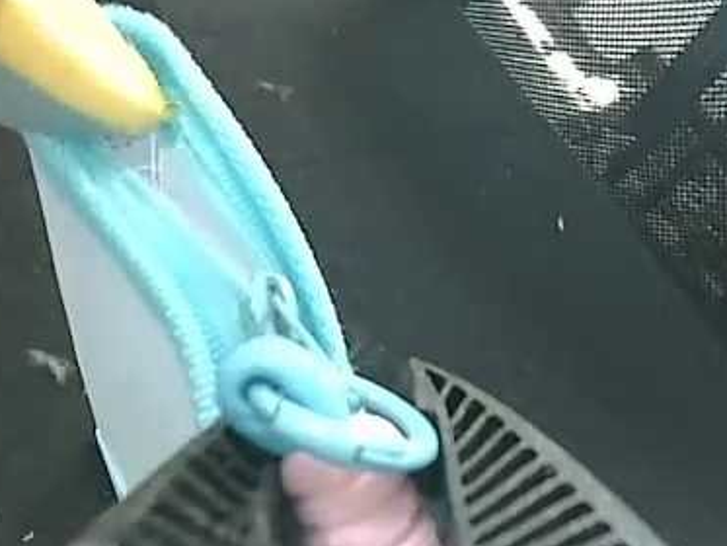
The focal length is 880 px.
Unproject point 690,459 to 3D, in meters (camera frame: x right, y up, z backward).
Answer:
(0.158, -0.090, -0.423)

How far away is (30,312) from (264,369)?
245mm

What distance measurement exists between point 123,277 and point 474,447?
64 millimetres

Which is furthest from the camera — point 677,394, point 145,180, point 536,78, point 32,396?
point 536,78

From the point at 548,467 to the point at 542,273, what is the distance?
35.2 centimetres

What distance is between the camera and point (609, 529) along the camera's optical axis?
9.5 cm

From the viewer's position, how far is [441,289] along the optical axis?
416mm

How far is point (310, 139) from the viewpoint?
43.4cm

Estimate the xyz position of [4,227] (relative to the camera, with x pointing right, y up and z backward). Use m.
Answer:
(-0.134, 0.018, -0.344)

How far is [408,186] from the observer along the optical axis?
17.53 inches

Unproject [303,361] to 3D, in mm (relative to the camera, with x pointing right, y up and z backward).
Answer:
(-7, -11, -111)

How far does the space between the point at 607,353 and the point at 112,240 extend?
34.2 cm

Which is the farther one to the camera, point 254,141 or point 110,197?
point 254,141

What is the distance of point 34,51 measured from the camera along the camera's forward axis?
12.6cm

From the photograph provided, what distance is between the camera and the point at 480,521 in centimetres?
10.0

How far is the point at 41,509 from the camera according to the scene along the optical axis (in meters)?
0.30

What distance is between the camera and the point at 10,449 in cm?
30.4

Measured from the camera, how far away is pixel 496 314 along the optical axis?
0.42m

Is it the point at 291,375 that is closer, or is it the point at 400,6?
the point at 291,375

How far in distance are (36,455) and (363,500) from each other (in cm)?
22.6

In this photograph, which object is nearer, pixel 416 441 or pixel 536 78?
pixel 416 441

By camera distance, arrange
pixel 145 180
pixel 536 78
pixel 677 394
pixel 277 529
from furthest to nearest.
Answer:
pixel 536 78
pixel 677 394
pixel 145 180
pixel 277 529

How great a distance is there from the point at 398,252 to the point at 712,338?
194 millimetres
